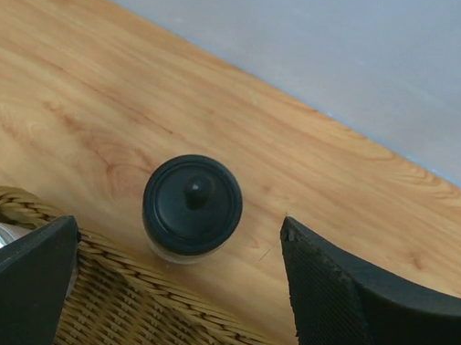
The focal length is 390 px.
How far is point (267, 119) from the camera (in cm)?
38.1
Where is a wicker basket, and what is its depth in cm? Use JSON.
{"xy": [139, 329], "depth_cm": 31.2}
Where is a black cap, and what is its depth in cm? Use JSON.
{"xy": [193, 198], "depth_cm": 21.3}
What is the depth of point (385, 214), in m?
0.363
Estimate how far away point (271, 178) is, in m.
0.364
